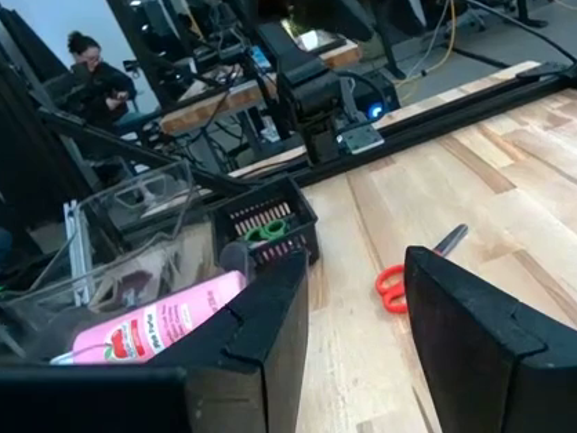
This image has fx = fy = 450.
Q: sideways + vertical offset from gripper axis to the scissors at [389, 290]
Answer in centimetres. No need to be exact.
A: Move 5 cm right and 16 cm down.
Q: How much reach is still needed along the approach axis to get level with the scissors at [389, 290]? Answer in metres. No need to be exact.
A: 0.25 m from the fingertips.
